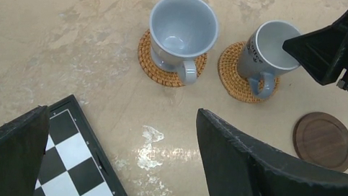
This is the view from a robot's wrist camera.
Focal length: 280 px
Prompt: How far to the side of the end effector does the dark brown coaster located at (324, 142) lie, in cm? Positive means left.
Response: -28.2

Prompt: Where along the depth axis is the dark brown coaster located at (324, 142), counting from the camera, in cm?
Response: 40.6

